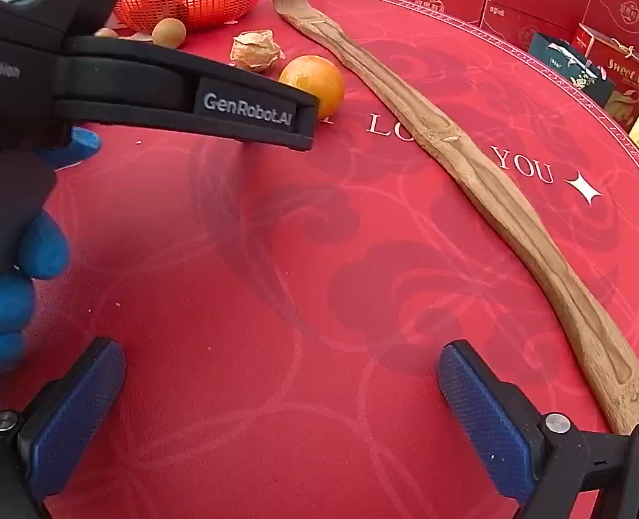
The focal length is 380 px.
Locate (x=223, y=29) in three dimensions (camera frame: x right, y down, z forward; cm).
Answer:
(-7.5, -19.0, 26.2)

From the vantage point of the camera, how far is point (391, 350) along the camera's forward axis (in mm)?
120

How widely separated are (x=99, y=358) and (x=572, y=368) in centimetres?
16.2

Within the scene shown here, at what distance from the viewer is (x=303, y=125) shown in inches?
4.62

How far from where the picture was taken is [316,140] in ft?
0.586

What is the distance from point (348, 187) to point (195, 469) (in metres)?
0.124

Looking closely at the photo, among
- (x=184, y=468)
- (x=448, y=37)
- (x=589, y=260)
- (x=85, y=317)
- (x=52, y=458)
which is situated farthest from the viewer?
(x=448, y=37)

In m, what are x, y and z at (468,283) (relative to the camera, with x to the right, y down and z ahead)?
(0.057, 0.010, 0.137)

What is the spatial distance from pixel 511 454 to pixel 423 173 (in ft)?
0.437

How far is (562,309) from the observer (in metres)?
0.126

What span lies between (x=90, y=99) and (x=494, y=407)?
11.2 cm

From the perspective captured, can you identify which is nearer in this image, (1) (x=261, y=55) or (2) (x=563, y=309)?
(2) (x=563, y=309)

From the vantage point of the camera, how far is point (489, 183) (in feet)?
0.525

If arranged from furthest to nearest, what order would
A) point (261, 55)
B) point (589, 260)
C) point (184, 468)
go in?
point (261, 55), point (589, 260), point (184, 468)

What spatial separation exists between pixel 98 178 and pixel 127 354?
93mm

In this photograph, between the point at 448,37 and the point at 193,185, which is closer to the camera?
the point at 193,185

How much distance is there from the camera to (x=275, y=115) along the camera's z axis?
105mm

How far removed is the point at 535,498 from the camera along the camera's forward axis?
0.164 ft

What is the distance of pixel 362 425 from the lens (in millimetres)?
105

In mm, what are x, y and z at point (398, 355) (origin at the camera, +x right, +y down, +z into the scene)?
(26, 31, 119)

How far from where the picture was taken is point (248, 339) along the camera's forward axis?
11.7 centimetres

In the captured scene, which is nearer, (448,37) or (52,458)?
(52,458)

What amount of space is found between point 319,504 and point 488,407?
52 mm
